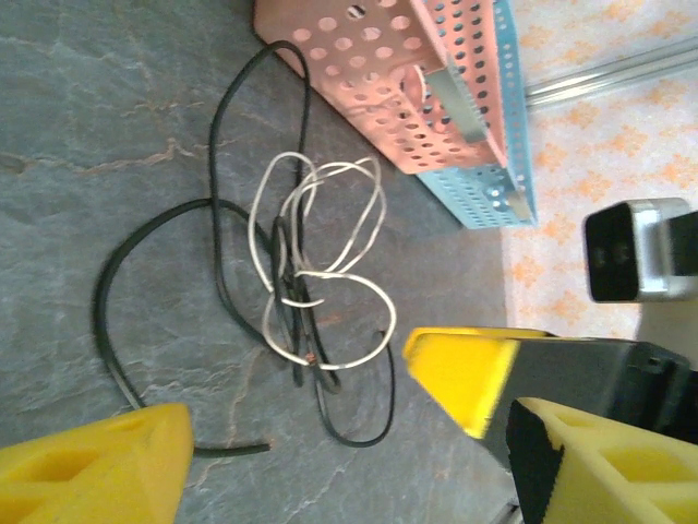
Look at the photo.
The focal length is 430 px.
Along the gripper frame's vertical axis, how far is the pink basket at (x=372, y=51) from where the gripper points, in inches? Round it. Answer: up by 3
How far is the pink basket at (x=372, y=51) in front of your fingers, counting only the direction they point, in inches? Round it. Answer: 7
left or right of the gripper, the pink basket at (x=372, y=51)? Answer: right
